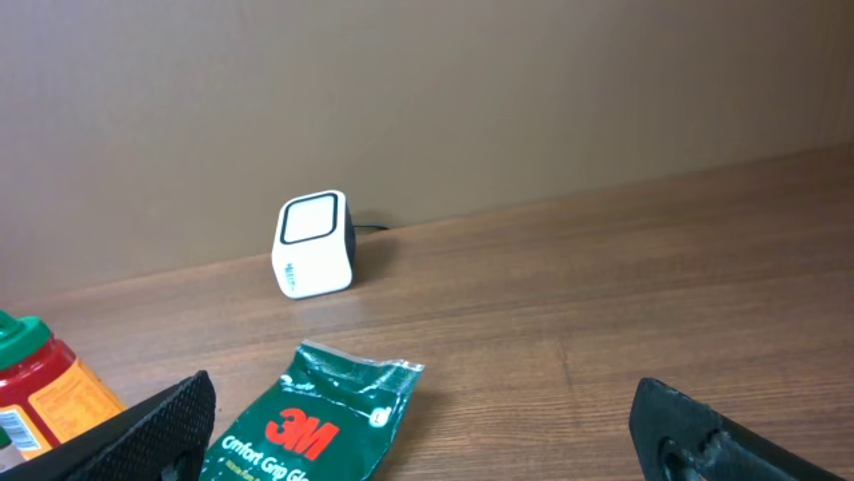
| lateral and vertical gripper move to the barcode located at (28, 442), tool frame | left: 220 mm, down: 132 mm |
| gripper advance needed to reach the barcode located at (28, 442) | 98 mm |
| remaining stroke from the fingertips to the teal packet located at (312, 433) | 151 mm |
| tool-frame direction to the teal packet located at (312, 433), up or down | down |
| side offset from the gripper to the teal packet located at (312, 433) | left: 80 mm |
